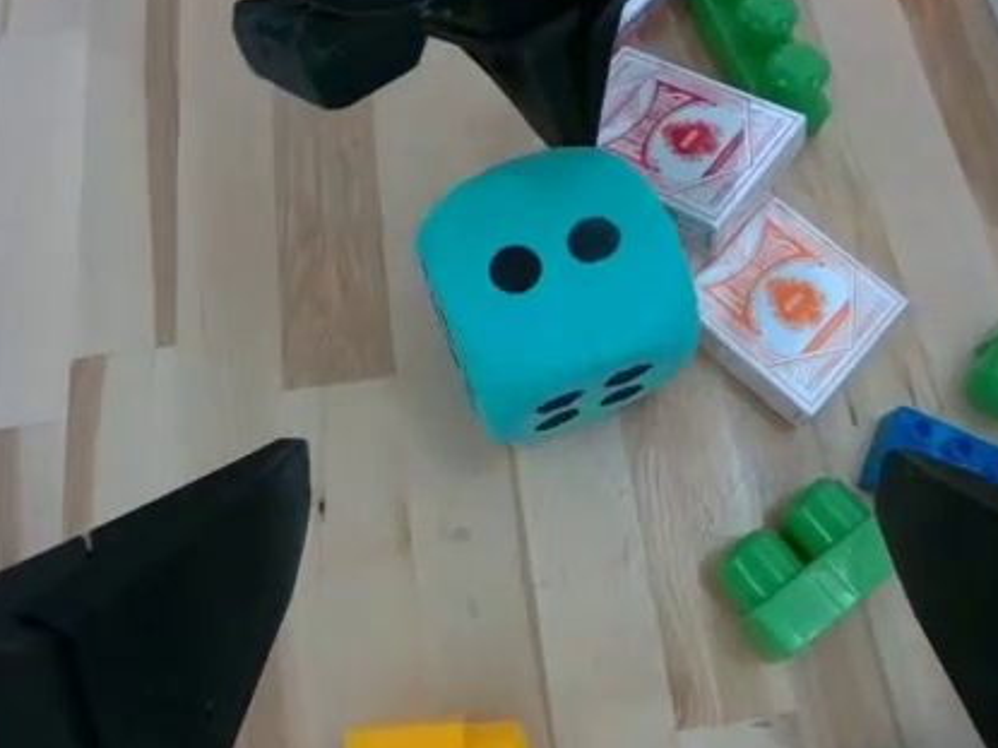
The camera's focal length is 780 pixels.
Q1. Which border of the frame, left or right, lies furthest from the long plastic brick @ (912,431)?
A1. Left

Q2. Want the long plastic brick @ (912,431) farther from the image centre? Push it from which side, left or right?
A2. Left

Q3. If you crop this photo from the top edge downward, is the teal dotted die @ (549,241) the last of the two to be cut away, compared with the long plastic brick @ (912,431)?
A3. No

